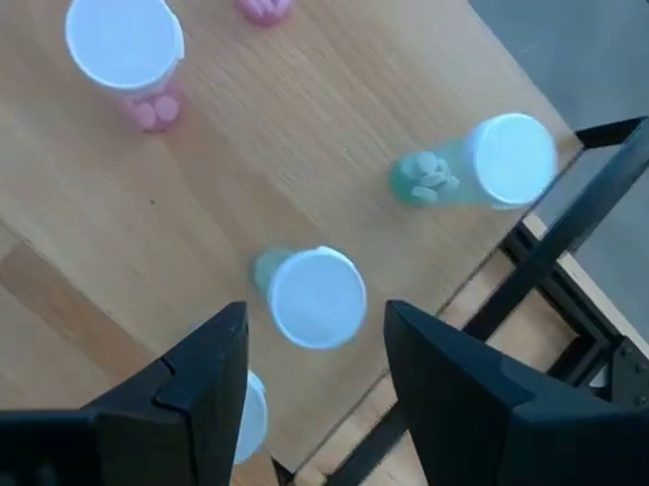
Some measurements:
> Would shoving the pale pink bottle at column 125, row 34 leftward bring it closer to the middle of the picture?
No
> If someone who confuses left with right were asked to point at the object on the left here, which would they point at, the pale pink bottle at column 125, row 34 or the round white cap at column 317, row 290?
The round white cap
